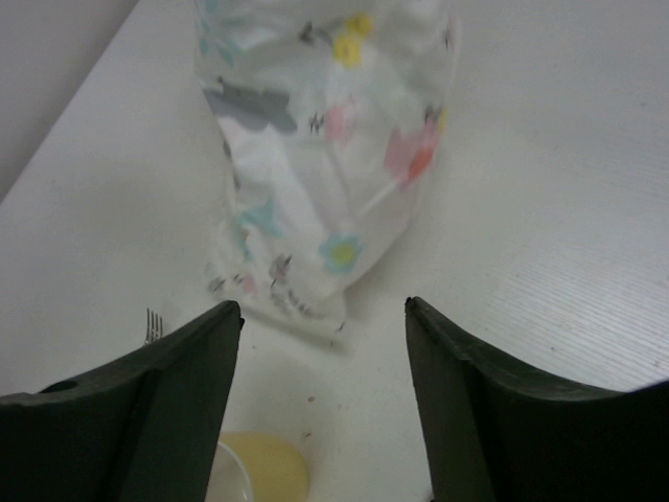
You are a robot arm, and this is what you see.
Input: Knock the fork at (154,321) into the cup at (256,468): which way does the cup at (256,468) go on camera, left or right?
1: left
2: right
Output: 2
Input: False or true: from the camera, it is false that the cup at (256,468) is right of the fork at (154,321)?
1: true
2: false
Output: 2
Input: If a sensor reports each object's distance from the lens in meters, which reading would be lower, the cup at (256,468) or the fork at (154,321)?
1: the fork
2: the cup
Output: 2
